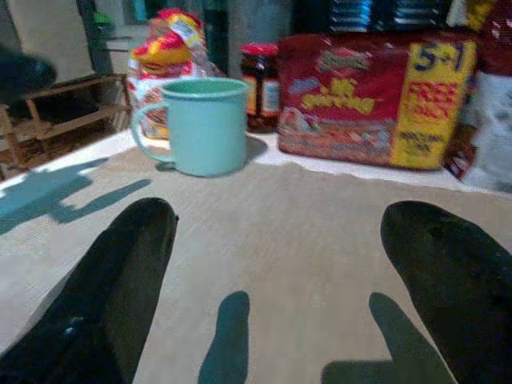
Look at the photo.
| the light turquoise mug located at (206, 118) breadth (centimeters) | 10.3 |
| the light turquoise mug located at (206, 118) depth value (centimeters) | 28.3 |
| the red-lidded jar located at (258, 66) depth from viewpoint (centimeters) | 39.1 |
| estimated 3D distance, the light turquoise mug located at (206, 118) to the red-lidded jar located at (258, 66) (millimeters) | 146 |
